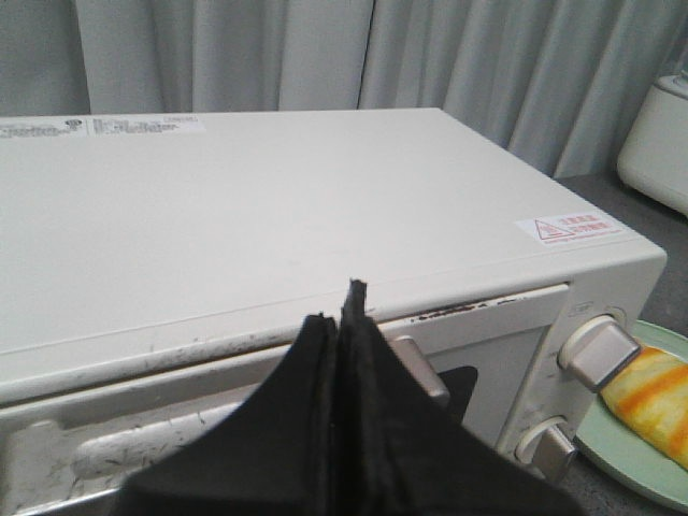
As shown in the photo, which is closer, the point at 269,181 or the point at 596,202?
the point at 269,181

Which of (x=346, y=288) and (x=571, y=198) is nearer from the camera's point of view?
(x=346, y=288)

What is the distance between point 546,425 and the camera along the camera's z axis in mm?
296

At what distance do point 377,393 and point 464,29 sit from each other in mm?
614

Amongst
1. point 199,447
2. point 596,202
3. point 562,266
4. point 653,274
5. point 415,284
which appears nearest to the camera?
point 199,447

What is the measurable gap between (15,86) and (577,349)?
0.473 meters

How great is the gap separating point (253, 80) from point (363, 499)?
1.656 feet

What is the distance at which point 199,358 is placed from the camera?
16.5cm

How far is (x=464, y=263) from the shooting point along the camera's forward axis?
22.5cm

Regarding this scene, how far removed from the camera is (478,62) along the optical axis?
64.8 cm

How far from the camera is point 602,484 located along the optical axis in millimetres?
381

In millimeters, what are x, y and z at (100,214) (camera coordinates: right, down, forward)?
(-104, -8, 225)

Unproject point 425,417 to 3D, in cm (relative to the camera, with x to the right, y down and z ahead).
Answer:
(1.2, 2.7, 7.8)

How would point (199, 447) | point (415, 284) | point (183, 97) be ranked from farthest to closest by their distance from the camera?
1. point (183, 97)
2. point (415, 284)
3. point (199, 447)

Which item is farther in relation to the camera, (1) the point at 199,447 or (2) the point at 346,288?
(2) the point at 346,288

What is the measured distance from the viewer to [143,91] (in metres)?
0.481

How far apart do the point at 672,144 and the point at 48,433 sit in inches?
32.10

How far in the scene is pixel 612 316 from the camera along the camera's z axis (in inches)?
10.62

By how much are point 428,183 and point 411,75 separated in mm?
361

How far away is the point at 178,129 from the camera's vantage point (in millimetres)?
318

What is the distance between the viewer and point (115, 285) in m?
0.185

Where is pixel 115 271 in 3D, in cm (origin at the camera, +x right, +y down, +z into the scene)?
(-8.3, 1.3, 19.2)

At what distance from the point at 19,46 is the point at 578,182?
784mm
